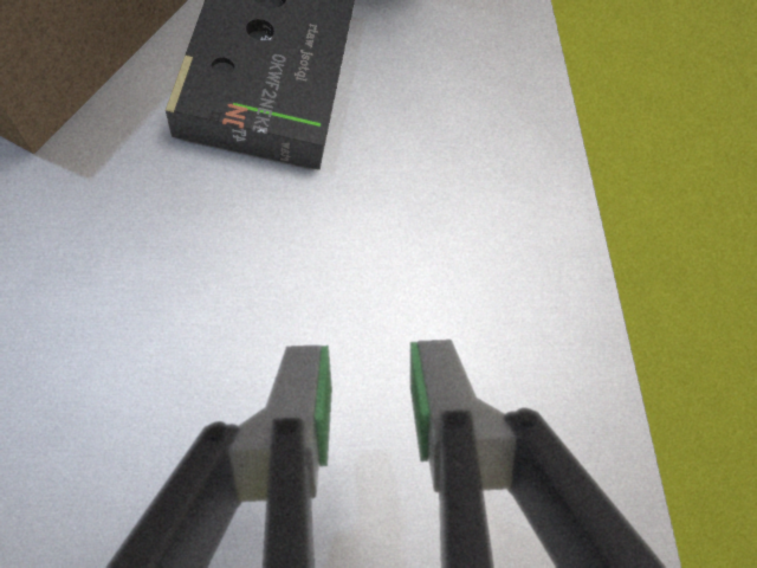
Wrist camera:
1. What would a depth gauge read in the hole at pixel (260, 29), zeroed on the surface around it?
0.8cm.
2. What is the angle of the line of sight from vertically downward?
25 deg.
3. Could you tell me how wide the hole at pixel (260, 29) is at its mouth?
1.4cm.
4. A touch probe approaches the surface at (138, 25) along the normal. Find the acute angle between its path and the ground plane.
0 deg.
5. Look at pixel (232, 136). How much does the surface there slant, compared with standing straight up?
0 deg.
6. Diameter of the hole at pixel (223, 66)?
1.1cm.
